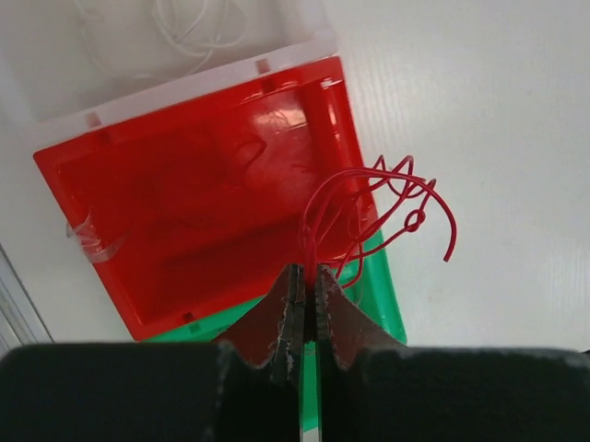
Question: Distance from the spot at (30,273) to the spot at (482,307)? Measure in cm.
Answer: About 40.1 centimetres.

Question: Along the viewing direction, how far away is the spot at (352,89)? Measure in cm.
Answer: About 29.9 centimetres.

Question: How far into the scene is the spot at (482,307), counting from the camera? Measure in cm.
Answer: About 39.2 centimetres.

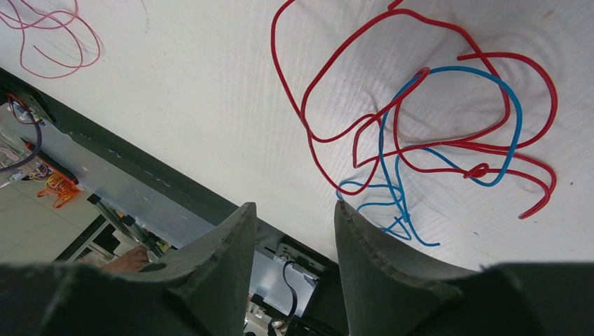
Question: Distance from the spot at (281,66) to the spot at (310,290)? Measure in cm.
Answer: About 43.9 centimetres.

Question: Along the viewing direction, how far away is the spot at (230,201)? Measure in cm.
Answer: About 38.0 centimetres.

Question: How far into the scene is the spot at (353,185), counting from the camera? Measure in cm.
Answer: About 23.2 centimetres.

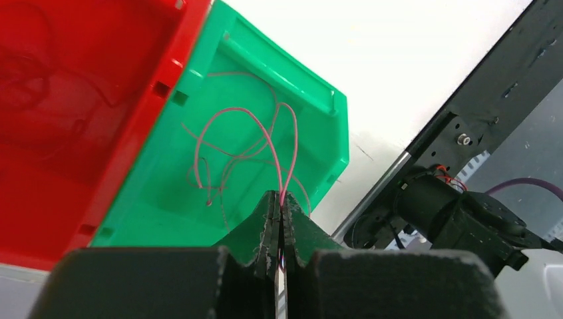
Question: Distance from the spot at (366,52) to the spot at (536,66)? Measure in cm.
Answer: About 23.3 centimetres.

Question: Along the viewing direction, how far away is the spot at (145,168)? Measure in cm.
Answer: About 15.6 centimetres.

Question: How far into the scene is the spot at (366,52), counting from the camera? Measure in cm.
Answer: About 25.7 centimetres.

